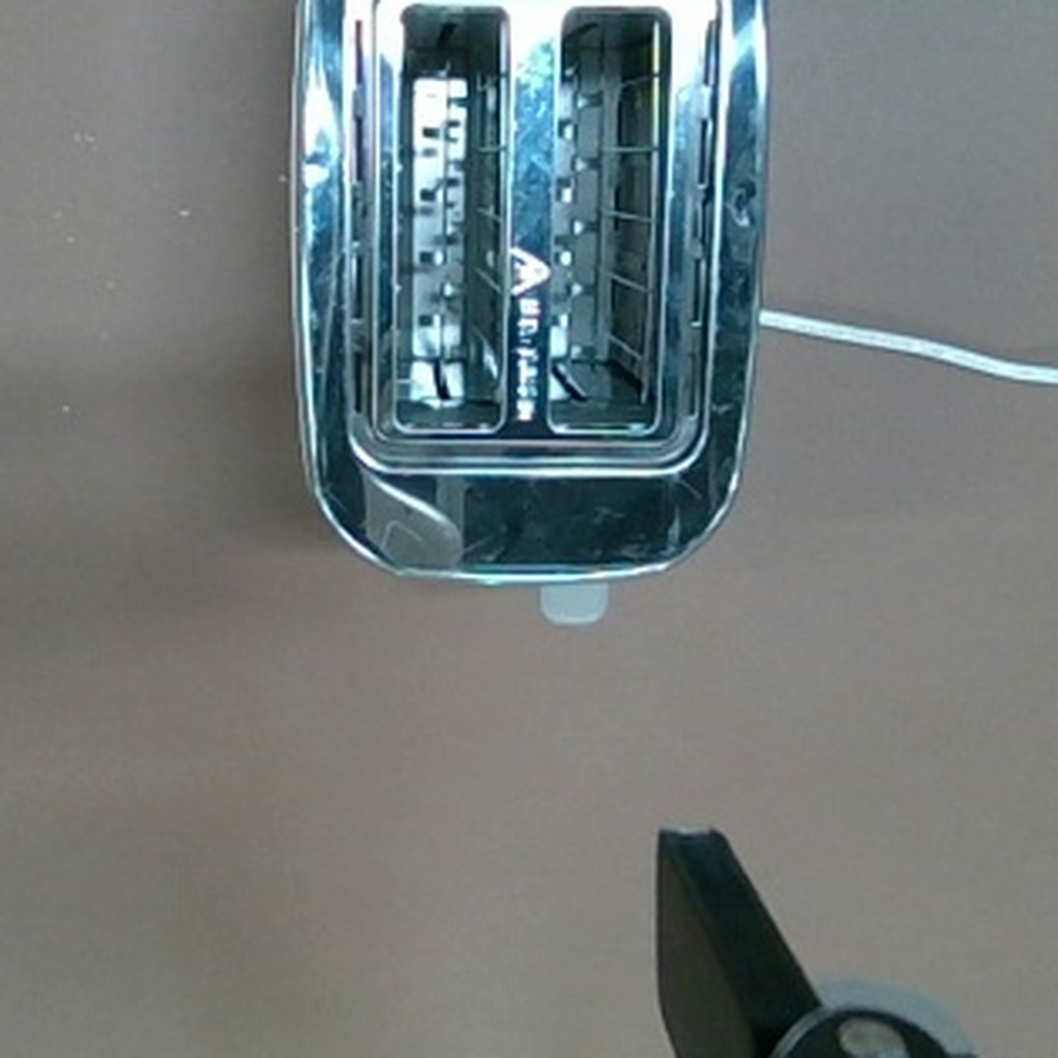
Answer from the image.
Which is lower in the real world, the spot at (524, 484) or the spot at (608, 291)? the spot at (608, 291)
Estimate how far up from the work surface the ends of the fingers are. 45.5 cm
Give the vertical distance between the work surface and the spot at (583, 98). 13.1 cm
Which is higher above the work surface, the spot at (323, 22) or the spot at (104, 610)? the spot at (323, 22)
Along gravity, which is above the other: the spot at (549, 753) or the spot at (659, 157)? the spot at (659, 157)
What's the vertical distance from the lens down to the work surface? 60.7 cm
